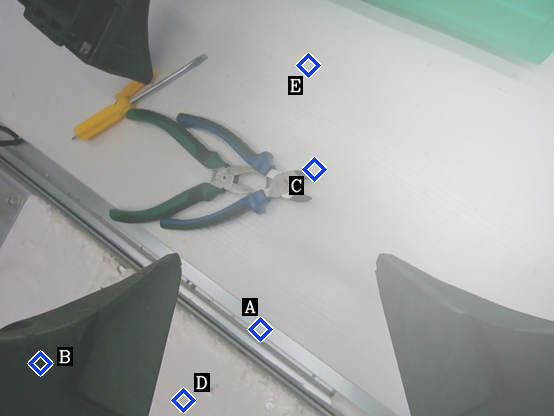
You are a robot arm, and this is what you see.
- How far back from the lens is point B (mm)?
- 63 mm
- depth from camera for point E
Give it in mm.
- 310 mm
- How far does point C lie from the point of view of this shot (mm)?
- 304 mm
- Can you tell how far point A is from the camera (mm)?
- 310 mm
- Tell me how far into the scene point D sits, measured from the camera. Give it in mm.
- 315 mm
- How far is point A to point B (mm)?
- 261 mm
